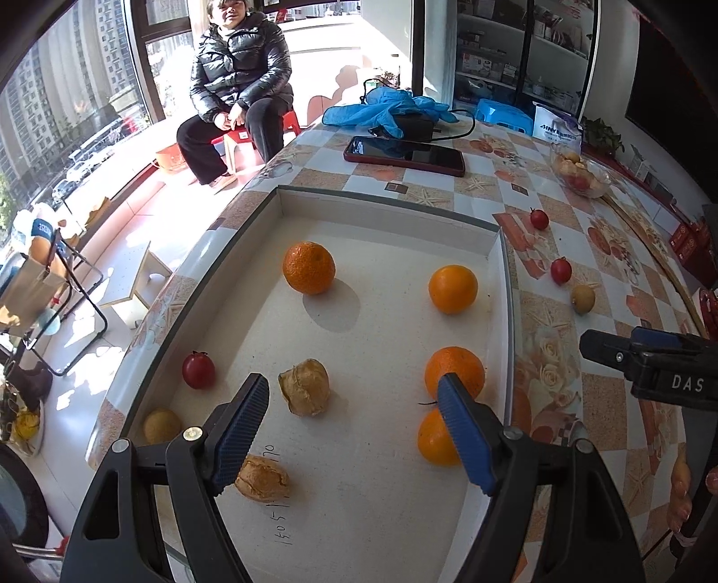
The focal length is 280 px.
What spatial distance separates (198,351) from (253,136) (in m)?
1.122

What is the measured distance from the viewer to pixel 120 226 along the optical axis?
1.179 metres

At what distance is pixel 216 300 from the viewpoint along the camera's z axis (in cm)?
19.0

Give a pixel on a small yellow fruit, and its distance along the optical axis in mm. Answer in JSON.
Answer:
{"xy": [162, 425], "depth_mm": 125}

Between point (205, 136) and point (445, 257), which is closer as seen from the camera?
point (445, 257)

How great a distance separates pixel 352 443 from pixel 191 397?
0.363ft

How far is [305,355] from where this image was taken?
0.575 feet

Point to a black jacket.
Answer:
[240,72]

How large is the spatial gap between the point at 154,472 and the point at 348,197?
230mm

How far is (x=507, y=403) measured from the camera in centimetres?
12.5

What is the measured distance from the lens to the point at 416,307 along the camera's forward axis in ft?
0.642

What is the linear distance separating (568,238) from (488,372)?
0.726ft

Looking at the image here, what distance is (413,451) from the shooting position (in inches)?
5.50

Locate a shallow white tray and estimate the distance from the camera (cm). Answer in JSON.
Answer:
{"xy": [498, 278], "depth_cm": 18.6}

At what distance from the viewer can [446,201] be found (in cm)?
27.2

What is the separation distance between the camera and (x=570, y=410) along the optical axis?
0.145 meters

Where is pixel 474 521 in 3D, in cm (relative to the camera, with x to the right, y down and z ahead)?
(6.4, 11.2, 10.1)

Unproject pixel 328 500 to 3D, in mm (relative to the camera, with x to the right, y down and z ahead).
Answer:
(-13, 107, 124)

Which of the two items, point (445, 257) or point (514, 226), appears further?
point (514, 226)

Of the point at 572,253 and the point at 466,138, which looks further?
the point at 466,138

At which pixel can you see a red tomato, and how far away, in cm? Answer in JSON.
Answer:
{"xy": [199, 369], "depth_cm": 15.0}
